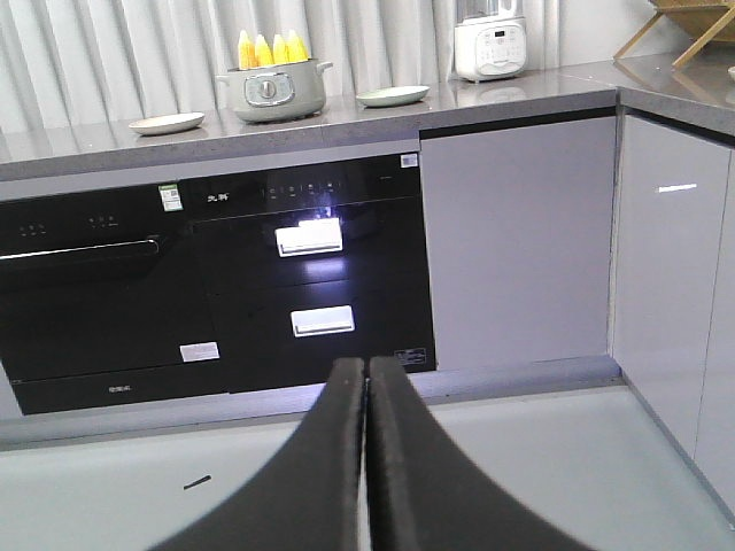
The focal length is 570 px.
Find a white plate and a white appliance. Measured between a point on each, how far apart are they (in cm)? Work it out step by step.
White plate: at (182, 121), depth ≈ 154.1 cm
White appliance: at (490, 52), depth ≈ 167.1 cm
Gap across the image ≈ 89.1 cm
Depth gap = 167.1 − 154.1 = 13.0 cm
Distance = √(gap across the image² + depth gap²) = √(89.1² + 13.0²) = 90.0 cm
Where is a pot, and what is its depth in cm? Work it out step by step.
Position in the image: (287, 91)
Edges: (227, 99), (323, 86)
Span in pixels = √((323 − 227)² + (99 − 86)²) = 97 px
Actual span ≈ 24.8 cm
Depth = focal length × actual span ÷ span in pixels = 570 × 24.8 ÷ 97 = 145.7 cm
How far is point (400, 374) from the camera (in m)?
0.111
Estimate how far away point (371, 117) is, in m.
1.351
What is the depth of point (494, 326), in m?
1.552
